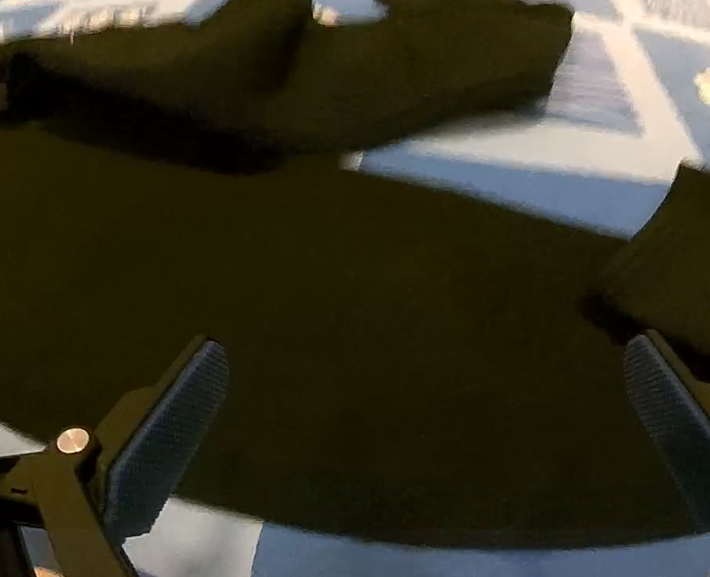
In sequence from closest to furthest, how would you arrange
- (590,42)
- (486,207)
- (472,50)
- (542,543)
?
(542,543), (486,207), (472,50), (590,42)

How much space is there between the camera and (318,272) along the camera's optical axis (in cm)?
20.1

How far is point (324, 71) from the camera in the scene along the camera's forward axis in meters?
0.269

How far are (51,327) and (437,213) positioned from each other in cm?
18.9

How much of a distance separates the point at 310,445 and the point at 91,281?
123 millimetres

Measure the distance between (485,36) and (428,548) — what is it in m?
0.299

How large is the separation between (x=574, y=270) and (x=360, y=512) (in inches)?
5.51

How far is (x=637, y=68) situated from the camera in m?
0.306

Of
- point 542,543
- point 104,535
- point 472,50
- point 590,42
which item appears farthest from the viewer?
point 590,42

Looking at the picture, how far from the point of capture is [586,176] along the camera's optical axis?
243 millimetres

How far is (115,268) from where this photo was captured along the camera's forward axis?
0.203 meters

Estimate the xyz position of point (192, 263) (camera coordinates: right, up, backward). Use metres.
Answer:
(-0.071, 0.009, -0.203)

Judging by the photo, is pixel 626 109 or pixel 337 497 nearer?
pixel 337 497

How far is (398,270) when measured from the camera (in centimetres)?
20.4

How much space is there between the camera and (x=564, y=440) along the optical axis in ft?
0.537

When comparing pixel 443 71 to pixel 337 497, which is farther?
pixel 443 71

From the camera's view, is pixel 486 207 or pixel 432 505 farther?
pixel 486 207

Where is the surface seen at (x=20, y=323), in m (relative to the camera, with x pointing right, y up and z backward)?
(-0.157, -0.024, -0.187)

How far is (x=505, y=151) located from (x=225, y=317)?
175 mm

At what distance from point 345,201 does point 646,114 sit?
0.222 metres

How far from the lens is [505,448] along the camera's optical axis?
0.164 metres

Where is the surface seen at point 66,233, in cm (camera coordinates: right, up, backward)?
(-14.8, 2.1, -21.5)

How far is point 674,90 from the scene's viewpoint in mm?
289
